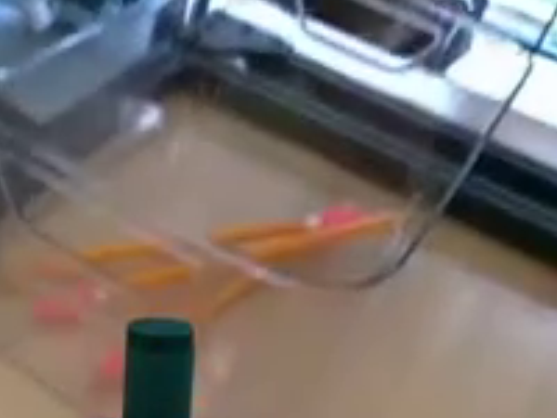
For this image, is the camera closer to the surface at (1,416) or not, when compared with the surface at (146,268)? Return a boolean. True
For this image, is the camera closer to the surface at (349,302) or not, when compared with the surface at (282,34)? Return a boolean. True
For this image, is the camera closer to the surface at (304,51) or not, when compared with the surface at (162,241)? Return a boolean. False
